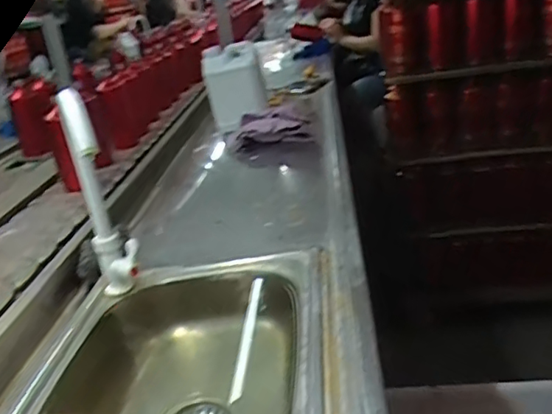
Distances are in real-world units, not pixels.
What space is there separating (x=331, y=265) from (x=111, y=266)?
0.32 m

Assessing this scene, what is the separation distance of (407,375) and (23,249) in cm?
112.3

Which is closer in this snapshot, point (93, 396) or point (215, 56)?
point (93, 396)

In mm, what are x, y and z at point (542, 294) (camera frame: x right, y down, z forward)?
(719, 235, 1533)

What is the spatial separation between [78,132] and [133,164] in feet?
2.52

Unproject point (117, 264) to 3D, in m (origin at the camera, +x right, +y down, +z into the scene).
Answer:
(-0.228, 0.083, 0.830)

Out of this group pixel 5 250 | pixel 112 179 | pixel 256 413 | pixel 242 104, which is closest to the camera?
pixel 256 413

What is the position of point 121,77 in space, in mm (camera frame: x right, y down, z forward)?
(-457, -382, 1700)

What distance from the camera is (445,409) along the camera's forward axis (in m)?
1.16

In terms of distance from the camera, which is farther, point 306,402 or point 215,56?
point 215,56

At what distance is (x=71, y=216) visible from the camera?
3.765 ft

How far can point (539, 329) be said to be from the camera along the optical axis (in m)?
1.52

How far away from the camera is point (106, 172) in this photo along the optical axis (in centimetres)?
138.4

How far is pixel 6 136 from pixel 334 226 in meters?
1.92

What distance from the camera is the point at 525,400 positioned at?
1103 mm

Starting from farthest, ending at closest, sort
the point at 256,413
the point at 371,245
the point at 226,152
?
the point at 371,245 → the point at 226,152 → the point at 256,413

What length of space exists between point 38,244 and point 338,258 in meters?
0.57

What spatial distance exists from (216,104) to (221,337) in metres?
1.00

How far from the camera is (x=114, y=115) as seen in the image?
5.658 feet

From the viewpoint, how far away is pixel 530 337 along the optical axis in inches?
60.91

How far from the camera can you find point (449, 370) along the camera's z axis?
1.65 metres

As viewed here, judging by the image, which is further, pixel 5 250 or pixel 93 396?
pixel 5 250

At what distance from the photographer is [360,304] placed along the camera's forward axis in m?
0.69
